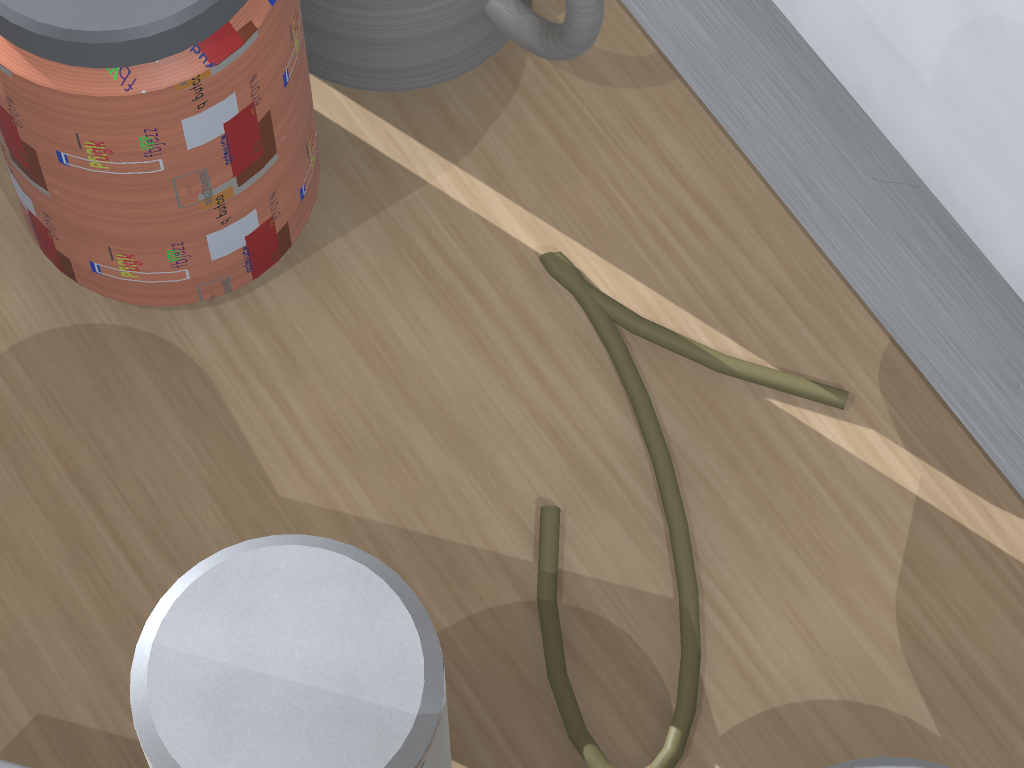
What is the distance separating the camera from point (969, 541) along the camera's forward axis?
0.737 m

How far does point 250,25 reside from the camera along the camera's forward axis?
26.19 inches

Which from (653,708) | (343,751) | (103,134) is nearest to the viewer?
(343,751)

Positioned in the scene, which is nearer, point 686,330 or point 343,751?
point 343,751

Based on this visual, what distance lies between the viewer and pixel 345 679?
594 millimetres

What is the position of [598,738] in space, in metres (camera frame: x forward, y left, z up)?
(0.715, -0.022, -0.089)

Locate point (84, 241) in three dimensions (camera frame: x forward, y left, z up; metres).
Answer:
(0.732, 0.110, 0.037)

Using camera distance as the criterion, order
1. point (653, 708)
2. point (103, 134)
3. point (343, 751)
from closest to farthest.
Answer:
point (343, 751)
point (103, 134)
point (653, 708)

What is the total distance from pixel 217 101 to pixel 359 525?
12.5 cm

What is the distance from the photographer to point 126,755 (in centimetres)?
71.4

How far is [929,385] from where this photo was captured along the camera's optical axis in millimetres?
757

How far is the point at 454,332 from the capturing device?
2.502 feet

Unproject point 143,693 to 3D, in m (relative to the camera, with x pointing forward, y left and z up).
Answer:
(0.594, 0.077, -0.064)

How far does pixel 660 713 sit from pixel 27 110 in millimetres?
216

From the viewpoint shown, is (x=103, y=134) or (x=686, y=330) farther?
(x=686, y=330)

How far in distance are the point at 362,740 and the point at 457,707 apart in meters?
0.132

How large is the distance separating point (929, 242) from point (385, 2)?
742mm

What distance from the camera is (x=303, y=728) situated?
590mm

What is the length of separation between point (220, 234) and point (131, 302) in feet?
0.137

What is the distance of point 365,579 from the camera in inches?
23.75

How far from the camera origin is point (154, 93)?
0.661m

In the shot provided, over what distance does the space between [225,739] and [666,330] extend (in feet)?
0.704
